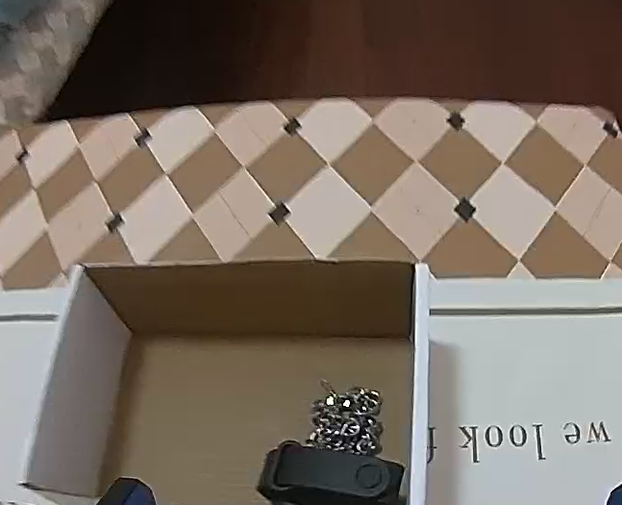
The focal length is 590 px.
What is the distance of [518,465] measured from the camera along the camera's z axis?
0.897ft

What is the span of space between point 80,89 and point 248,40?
41.0 centimetres

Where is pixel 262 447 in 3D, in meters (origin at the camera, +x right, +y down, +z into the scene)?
(-0.026, 0.100, 0.296)

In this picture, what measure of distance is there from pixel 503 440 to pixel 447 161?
0.198m

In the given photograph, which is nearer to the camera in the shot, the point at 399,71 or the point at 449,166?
the point at 449,166

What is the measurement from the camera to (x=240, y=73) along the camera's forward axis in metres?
1.237

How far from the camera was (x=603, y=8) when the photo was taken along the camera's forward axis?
1.276 meters

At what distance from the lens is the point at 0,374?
349 millimetres

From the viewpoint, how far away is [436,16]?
1.289m

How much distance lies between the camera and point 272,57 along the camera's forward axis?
125.7cm

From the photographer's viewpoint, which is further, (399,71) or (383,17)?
(383,17)

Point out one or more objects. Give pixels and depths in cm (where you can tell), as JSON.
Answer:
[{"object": "table", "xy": [385, 168], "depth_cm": 40.1}, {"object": "cardboard box", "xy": [230, 292], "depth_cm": 30.4}, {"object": "heaped silver chain", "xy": [348, 416]}]

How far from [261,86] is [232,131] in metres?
0.802

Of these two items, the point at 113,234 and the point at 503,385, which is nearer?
the point at 503,385

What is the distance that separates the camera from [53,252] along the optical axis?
0.402 m

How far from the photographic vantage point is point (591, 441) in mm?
274

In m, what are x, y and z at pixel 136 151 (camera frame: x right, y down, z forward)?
(-0.138, -0.081, 0.449)

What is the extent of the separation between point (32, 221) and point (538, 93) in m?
0.991
